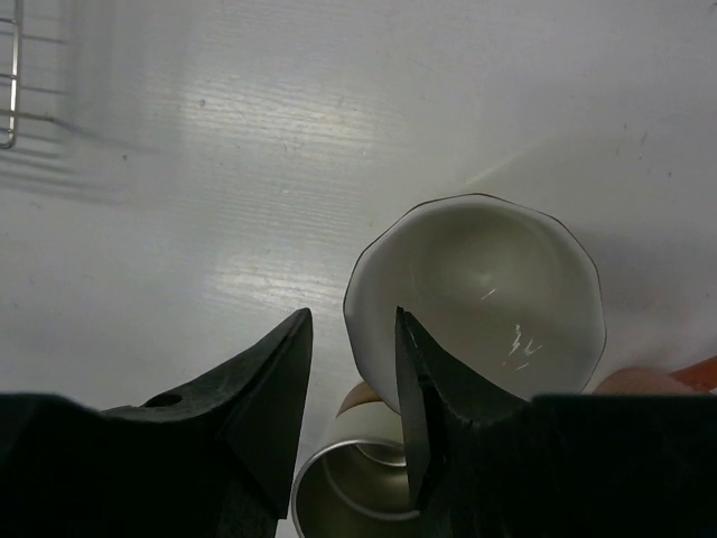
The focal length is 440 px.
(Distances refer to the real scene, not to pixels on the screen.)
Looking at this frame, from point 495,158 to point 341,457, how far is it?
0.197 meters

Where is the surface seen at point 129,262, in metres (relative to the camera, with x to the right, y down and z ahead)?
(-0.157, -0.002, 0.288)

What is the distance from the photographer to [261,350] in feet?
0.349

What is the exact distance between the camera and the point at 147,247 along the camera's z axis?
0.284m

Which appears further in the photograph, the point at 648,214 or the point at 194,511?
the point at 648,214

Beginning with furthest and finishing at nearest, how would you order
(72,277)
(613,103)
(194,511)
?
(72,277)
(613,103)
(194,511)

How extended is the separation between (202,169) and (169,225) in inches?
1.68

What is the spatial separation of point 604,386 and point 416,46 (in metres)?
0.212

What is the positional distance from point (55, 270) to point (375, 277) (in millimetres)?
262

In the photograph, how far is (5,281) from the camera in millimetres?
307

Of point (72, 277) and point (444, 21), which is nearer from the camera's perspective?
point (444, 21)

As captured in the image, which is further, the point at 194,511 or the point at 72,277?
the point at 72,277

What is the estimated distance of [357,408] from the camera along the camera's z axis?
22.9 centimetres

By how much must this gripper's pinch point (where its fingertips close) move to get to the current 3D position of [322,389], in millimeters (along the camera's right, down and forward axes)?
(-23, 60, 131)

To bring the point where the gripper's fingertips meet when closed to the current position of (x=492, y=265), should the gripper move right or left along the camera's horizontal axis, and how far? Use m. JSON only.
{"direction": "right", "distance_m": 0.071}

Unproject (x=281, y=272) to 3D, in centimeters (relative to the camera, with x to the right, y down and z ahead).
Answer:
(-5.3, 0.4, 27.1)

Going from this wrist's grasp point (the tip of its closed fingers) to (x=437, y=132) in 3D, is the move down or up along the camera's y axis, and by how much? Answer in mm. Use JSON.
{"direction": "up", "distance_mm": 92}

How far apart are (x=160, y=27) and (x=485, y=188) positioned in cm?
21.2

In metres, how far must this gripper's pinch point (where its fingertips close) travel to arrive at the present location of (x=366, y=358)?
0.014

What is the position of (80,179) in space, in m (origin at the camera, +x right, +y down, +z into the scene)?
(-0.187, -0.056, 0.283)

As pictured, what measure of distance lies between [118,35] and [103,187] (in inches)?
3.65

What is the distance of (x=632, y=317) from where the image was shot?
0.241 meters

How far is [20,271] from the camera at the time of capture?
304 millimetres

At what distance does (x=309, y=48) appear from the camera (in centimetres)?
24.4

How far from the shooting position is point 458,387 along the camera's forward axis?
0.273ft

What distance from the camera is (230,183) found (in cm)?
26.6

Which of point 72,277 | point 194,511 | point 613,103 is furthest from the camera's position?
point 72,277
